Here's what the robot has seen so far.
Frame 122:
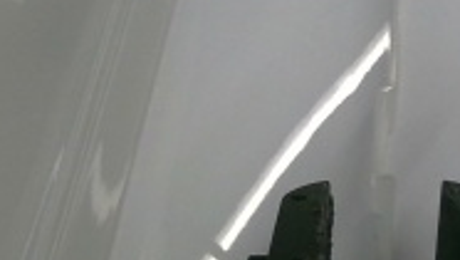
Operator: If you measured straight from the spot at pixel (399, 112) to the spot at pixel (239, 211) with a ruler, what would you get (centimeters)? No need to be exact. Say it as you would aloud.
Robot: five centimetres
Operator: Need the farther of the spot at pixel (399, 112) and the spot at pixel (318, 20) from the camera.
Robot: the spot at pixel (318, 20)
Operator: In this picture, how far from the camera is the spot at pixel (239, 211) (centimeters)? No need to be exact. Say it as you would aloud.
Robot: eleven centimetres
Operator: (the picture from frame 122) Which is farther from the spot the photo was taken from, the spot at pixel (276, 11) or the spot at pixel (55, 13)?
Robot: the spot at pixel (55, 13)
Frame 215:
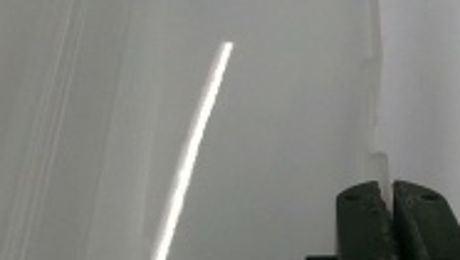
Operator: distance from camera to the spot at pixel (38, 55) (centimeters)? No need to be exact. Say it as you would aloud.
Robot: twenty centimetres
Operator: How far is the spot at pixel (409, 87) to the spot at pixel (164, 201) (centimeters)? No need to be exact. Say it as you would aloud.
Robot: seven centimetres
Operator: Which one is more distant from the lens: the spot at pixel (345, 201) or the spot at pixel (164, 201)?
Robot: the spot at pixel (164, 201)
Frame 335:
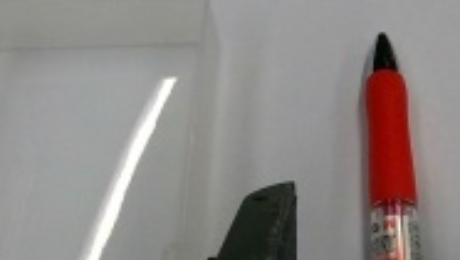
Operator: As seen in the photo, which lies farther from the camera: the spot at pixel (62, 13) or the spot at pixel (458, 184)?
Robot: the spot at pixel (62, 13)
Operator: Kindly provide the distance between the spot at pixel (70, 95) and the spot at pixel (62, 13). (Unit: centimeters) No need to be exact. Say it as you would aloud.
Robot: two centimetres
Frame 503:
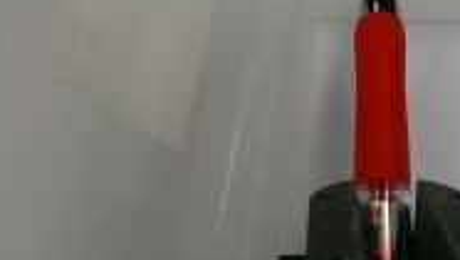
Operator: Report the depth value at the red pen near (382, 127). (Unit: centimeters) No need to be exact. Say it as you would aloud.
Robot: nine centimetres
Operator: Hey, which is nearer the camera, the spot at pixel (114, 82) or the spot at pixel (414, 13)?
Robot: the spot at pixel (114, 82)
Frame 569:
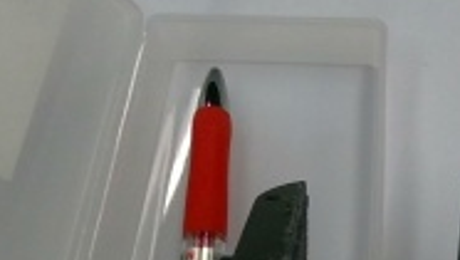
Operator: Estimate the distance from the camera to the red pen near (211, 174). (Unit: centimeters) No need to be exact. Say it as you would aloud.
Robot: fifteen centimetres
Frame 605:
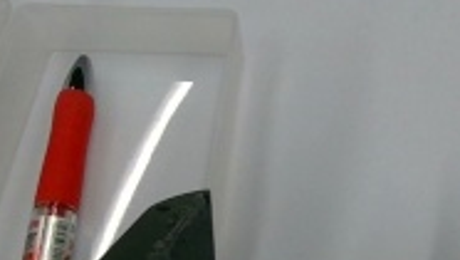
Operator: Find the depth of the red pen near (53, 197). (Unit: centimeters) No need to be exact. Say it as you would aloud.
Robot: sixteen centimetres
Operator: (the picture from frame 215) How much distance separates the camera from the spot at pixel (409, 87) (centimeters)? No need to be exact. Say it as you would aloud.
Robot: fourteen centimetres
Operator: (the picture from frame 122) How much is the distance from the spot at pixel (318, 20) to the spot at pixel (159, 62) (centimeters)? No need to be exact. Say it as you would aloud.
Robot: five centimetres
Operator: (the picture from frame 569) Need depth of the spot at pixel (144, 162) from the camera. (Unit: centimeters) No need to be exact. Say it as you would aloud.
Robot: seventeen centimetres
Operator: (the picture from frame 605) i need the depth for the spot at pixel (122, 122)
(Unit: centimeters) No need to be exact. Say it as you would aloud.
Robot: eighteen centimetres
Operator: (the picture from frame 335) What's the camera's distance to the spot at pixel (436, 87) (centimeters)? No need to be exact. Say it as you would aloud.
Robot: fifteen centimetres
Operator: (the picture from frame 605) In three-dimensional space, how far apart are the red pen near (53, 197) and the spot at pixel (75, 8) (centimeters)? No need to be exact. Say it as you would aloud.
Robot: six centimetres
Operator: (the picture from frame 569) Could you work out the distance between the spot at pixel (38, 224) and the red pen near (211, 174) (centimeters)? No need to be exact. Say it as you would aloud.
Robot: four centimetres
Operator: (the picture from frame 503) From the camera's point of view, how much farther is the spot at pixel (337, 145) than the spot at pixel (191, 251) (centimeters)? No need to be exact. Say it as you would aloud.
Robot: two centimetres
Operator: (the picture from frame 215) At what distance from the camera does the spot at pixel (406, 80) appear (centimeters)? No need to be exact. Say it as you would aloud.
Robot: fourteen centimetres
